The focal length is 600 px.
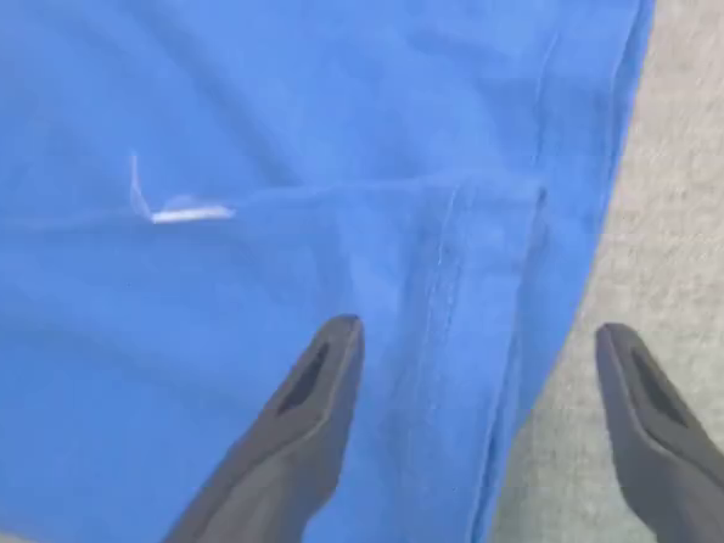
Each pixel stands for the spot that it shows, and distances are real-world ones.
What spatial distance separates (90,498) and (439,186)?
0.115 meters

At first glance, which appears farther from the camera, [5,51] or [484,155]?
[5,51]

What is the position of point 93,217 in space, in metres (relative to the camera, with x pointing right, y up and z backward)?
(-0.073, 0.015, -0.178)

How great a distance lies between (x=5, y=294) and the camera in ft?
0.578

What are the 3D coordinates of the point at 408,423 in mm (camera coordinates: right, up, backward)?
(9, -30, -119)

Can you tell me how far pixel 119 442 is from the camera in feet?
0.514

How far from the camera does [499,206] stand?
0.419 ft

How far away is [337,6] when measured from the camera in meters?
0.168

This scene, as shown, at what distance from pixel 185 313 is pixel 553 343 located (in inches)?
3.54

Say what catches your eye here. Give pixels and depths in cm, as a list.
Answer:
- hem [611,112]: 12.9 cm

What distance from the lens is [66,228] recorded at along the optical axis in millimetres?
179

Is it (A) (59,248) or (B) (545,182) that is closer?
(B) (545,182)

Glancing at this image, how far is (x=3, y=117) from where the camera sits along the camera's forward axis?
204mm

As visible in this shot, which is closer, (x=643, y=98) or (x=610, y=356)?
(x=610, y=356)

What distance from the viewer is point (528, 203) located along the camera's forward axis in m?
0.127

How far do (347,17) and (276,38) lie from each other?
2.1 cm

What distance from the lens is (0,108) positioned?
0.205m

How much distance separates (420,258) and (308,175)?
0.040m
